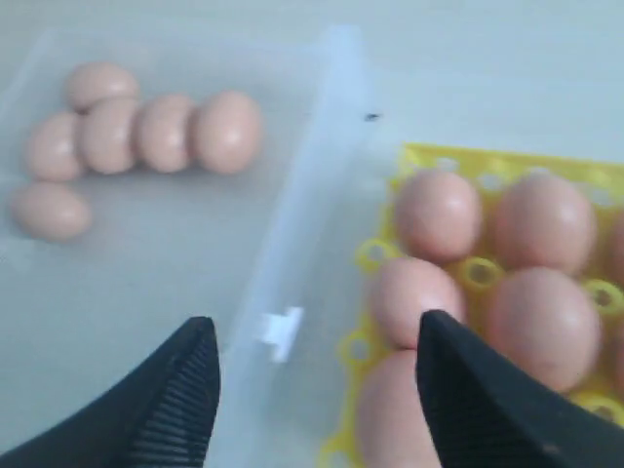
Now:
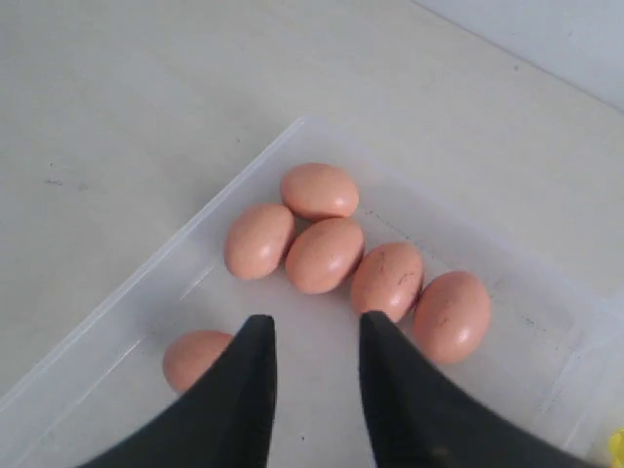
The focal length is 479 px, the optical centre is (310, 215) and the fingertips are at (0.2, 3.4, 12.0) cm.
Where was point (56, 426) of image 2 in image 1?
out of view
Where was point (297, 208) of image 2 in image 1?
[82, 107]
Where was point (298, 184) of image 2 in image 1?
[76, 90]
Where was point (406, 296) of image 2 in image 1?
[179, 131]
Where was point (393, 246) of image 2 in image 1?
[163, 97]
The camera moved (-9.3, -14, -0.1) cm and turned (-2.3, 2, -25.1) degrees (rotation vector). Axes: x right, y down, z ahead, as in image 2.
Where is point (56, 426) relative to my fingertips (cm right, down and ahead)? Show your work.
Same point in image 1: out of view, so can't triangulate
Depth by eye ≈ 30.7 cm
Right of the camera ≈ -16.1 cm
Down from the camera ≈ 13.4 cm
From the fingertips = (right, down, depth) - fingertips = (-16.1, 13.4, 30.7) - (0.2, 3.4, 12.0) = (-16.3, 10.0, 18.7) cm
Would closing now pinch that exact spot? no
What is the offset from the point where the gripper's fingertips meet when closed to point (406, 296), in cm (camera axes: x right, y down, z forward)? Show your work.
Same point in image 1: (179, 131)
Lens distortion: small
Corrected for the turn = (179, 131) rotated by (2.3, -2, 25.1) degrees = (213, 58)
Parallax in y = 58 - 296 = -238 px
Pixels from centre = 58 - 215 = -157 px
Depth = (focal length · move down - pixels from centre · move ahead) / parallax = (479 · (-14) - (-157) · (-0.1)) / (-238) = (-6706 - 15.7) / (-238) = -6721.7 / (-238) = 28.2 cm
Right of the camera = (x - centre x) · depth / focal length = (406 - 310) · 28.2 / 479 = 5.7 cm
Down from the camera = (y - centre y) · depth / focal length = (296 - 215) · 28.2 / 479 = 4.8 cm
From the fingertips = (right, down, depth) - fingertips = (5.7, 4.8, 28.2) - (0.2, 3.4, 12.0) = (5.5, 1.4, 16.2) cm
Would closing now pinch that exact spot? no
